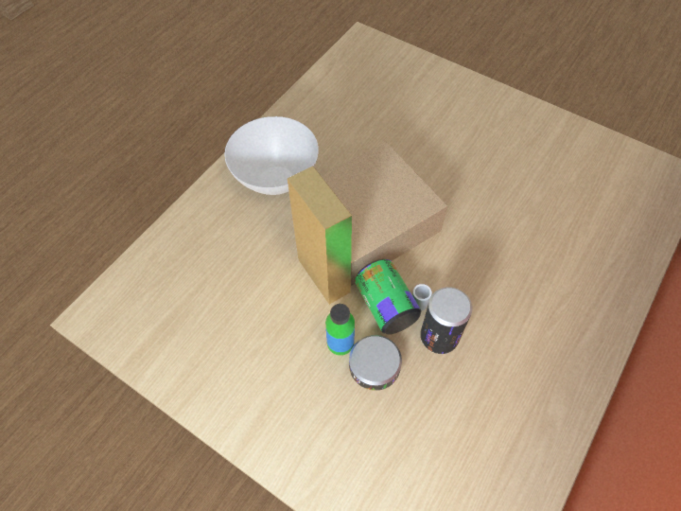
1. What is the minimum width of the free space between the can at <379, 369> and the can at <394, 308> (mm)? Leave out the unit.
7
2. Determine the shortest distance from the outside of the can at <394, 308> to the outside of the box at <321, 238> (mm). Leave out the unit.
8
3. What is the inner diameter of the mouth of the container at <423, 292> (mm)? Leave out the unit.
25
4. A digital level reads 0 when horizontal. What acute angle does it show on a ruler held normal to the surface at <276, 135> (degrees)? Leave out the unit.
31
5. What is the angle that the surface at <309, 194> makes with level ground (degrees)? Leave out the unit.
0
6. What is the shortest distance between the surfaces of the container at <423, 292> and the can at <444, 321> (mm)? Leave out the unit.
20
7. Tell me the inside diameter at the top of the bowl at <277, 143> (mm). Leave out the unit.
173
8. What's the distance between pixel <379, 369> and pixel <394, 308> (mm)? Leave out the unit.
99
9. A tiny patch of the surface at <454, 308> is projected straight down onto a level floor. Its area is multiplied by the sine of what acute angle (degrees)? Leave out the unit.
90
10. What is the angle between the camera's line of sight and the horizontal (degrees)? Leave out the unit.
59
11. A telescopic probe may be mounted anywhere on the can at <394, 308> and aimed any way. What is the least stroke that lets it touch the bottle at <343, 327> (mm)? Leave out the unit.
41
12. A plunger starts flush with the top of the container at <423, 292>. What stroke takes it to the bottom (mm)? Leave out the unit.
41
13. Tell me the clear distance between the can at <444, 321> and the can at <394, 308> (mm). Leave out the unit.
9
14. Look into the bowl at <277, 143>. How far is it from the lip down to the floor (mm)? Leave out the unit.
86
